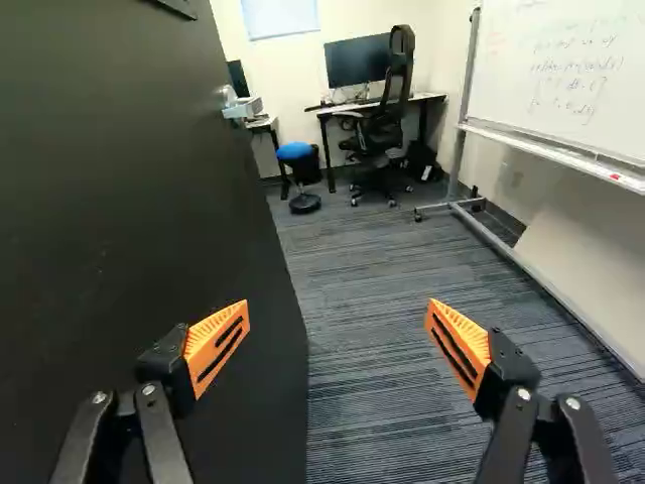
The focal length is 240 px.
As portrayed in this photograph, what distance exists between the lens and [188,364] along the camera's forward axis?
12.0 centimetres

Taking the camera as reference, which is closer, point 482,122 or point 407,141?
point 482,122

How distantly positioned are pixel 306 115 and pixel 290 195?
0.92 m

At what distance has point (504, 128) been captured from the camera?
1.22 metres

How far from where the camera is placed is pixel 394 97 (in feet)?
6.13

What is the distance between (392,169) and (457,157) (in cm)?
139.2

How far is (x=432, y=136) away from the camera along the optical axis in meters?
2.67

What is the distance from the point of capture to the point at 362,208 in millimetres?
2293

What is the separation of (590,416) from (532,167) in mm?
1824

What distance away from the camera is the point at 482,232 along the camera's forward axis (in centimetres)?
156.3

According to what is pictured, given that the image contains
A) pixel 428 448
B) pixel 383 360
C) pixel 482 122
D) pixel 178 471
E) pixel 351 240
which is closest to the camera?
pixel 178 471

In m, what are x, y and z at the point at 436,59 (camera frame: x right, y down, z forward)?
(1.031, -1.900, 2.350)

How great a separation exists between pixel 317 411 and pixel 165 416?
1006mm

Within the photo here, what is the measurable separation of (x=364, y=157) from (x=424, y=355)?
5.970ft

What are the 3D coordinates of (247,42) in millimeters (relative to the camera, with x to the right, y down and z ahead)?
(-837, -2080, 2362)

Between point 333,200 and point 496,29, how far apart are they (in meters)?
1.68

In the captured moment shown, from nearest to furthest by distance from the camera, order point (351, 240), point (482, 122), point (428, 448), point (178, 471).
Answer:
point (178, 471)
point (428, 448)
point (482, 122)
point (351, 240)

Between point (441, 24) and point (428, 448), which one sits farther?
point (441, 24)

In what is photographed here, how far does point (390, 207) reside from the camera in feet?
7.32

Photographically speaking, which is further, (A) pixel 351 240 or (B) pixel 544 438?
(A) pixel 351 240

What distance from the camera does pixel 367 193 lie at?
2564mm

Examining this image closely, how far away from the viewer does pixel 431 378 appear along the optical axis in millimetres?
980

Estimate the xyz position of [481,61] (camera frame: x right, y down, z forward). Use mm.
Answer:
(830, -1069, 1321)
